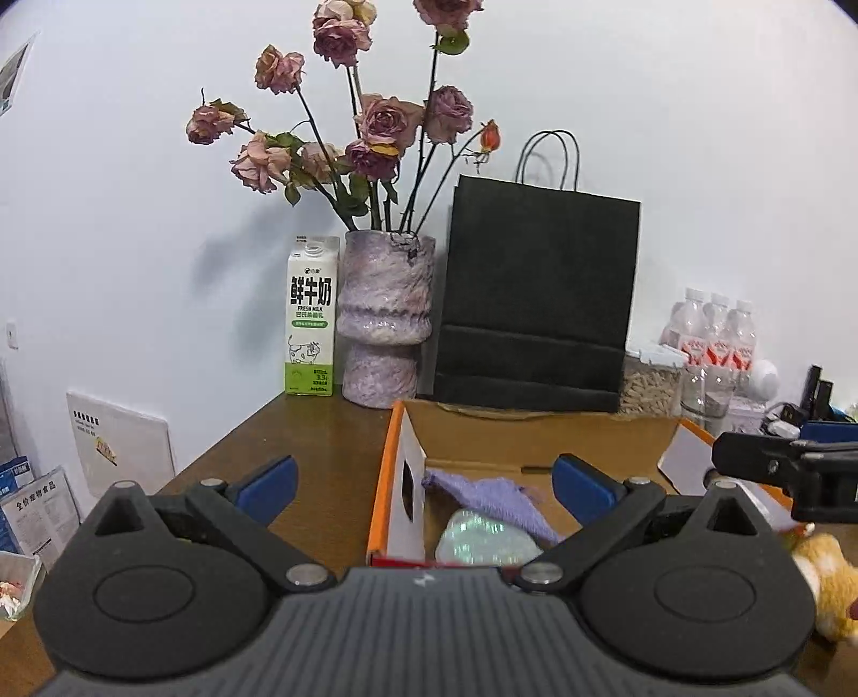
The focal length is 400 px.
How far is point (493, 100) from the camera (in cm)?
55.3
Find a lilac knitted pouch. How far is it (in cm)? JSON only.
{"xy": [491, 496], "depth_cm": 34.2}
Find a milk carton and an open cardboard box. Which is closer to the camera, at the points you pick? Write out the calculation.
Milk carton: pixel (312, 317), depth ~ 56.2 cm
Open cardboard box: pixel (384, 483), depth ~ 24.1 cm
Comparison: 24.1 < 56.2
Closer: open cardboard box
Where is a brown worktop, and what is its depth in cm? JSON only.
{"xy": [301, 440], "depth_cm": 44.3}
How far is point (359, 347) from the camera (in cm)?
55.6
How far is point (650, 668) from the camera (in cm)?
3.4
